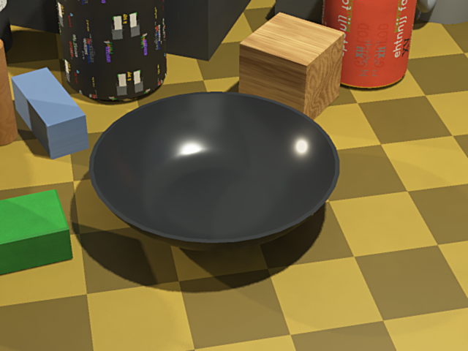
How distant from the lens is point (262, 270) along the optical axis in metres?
0.598

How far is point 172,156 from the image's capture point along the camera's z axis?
679 mm

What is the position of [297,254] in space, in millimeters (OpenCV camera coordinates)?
(42, 51, 611)

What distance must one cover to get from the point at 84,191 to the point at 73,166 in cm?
3.1

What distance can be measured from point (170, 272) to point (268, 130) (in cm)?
14.3

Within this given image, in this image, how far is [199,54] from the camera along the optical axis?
0.801 metres

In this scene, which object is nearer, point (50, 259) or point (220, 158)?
point (50, 259)

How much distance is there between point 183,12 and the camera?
781 mm

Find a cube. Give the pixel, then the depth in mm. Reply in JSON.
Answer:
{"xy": [292, 63], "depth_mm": 692}

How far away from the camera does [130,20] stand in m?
0.705

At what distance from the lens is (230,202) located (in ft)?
2.120

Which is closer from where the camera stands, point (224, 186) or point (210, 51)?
point (224, 186)

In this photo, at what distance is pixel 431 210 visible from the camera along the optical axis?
647 millimetres

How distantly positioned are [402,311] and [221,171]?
0.174 metres

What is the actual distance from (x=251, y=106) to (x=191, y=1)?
13.5cm

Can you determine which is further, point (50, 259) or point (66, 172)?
point (66, 172)

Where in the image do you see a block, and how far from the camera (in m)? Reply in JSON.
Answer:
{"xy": [50, 112], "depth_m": 0.685}

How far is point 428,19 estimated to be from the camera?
0.859 meters

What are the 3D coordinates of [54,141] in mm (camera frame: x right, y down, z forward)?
(-131, -25, 682)
